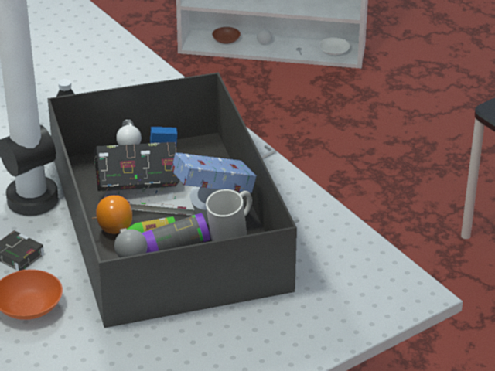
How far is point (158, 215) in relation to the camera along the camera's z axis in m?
3.075

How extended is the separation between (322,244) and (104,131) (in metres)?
0.604

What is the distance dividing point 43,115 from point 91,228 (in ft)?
1.540

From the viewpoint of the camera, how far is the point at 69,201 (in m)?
3.033

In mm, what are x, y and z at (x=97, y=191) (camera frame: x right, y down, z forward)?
(-337, 13, 3145)

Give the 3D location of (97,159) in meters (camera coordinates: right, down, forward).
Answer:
(-0.328, -0.057, 3.060)

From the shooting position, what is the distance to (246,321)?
2.803 m

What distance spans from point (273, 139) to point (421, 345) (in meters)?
1.067

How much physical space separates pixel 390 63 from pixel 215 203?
2244mm

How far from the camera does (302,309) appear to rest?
2833mm

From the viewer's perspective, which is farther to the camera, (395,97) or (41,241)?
(395,97)

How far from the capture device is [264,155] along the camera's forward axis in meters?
3.247

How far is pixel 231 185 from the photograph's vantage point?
2943 millimetres

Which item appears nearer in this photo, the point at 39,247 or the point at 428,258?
the point at 39,247

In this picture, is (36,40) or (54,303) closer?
(54,303)

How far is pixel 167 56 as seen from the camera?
199.22 inches

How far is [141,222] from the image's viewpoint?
2.981 meters
